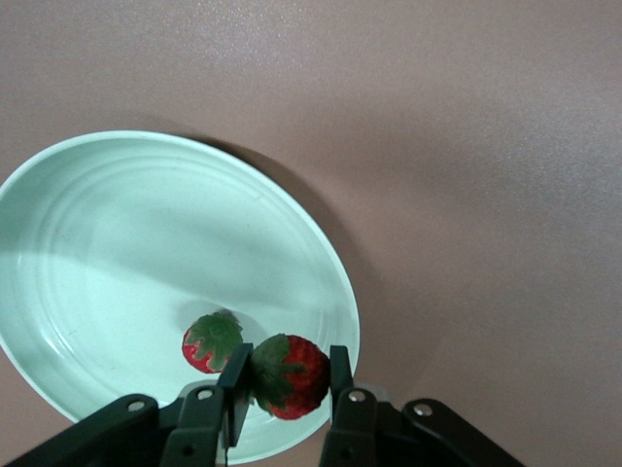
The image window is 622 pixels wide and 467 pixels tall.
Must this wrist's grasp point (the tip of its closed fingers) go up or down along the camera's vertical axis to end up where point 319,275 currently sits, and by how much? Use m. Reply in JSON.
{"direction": "up", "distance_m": 0.043}

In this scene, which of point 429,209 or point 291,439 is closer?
point 429,209

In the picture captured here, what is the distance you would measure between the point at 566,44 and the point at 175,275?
8.34 inches

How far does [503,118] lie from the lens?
164 millimetres

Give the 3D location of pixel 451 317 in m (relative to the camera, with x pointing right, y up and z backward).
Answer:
(0.075, -0.043, -0.204)

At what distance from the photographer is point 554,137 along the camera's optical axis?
0.165 m

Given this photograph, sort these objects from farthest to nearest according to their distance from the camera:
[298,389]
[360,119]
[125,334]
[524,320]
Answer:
[125,334] → [524,320] → [360,119] → [298,389]

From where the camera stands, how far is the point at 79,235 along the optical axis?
20.2cm

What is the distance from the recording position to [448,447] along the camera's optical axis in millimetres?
94

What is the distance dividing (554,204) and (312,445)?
20.7cm

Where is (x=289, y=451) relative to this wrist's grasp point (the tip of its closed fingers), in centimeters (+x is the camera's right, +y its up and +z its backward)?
(-0.7, -8.5, -9.3)

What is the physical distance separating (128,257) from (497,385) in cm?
22.2

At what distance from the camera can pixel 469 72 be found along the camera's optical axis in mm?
159

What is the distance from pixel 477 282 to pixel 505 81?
97mm

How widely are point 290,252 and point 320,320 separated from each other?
42mm

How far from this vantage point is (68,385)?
226 millimetres

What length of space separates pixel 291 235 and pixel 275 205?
0.058ft

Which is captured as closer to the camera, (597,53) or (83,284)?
(597,53)

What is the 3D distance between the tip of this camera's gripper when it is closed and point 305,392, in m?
0.030

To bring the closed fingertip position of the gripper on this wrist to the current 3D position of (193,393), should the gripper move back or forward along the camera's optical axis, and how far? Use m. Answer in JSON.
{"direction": "back", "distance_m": 0.046}

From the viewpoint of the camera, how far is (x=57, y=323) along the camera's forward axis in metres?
0.221

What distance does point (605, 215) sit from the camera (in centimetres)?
17.6

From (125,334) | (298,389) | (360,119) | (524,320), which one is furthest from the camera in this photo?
(125,334)

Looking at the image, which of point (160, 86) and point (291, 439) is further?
point (291, 439)

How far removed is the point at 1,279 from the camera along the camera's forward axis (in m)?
0.198

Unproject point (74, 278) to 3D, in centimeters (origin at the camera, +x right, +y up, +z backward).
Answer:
(-13.7, -2.3, -21.3)

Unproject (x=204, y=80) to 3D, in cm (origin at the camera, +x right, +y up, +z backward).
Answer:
(-5.0, 7.1, -17.0)
